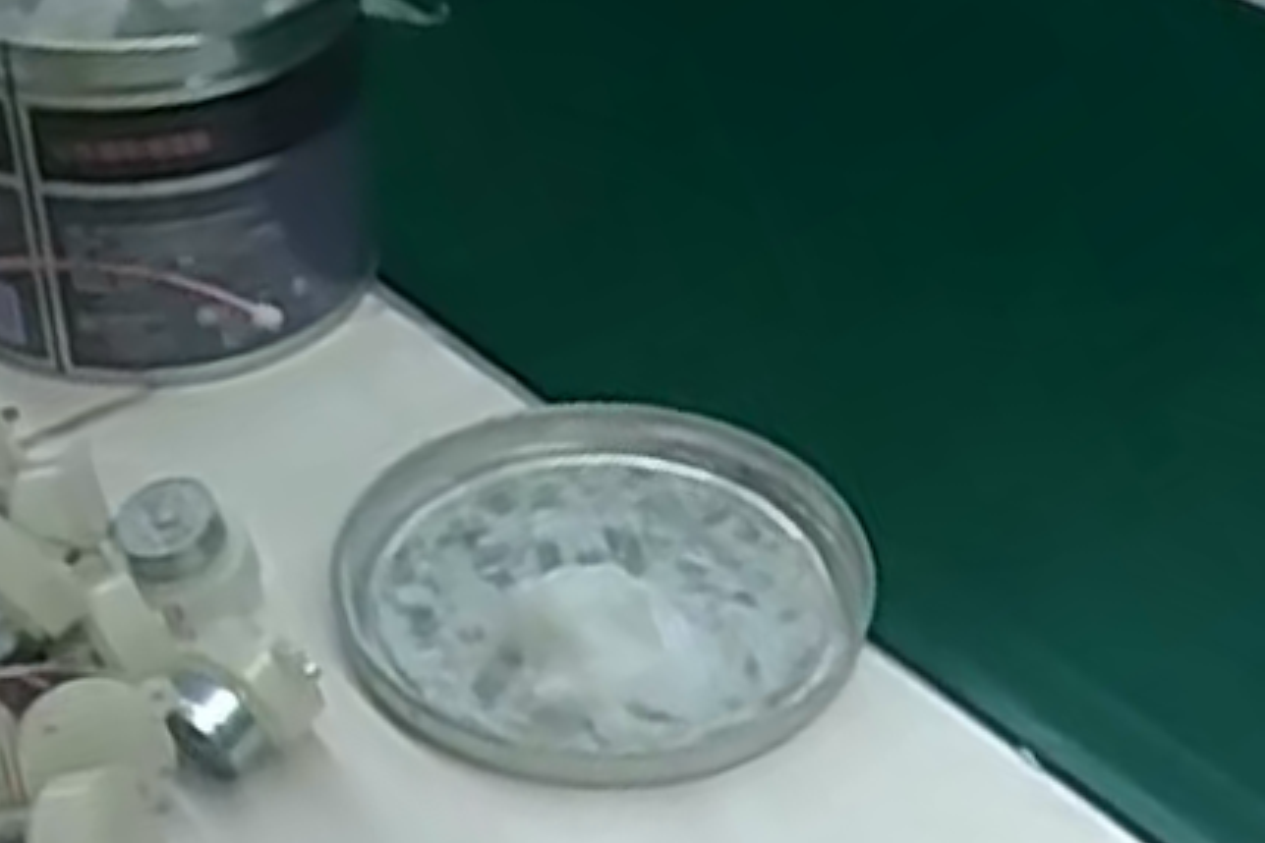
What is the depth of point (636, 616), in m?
0.49
